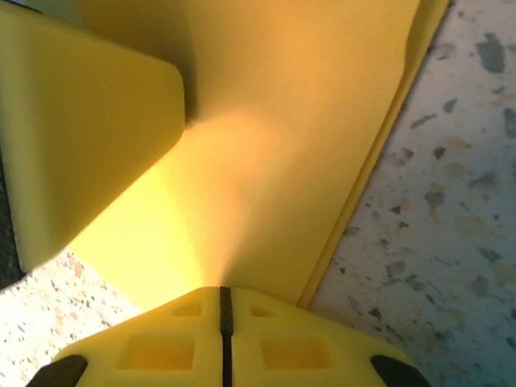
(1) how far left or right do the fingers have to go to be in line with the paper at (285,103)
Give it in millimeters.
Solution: right 10mm
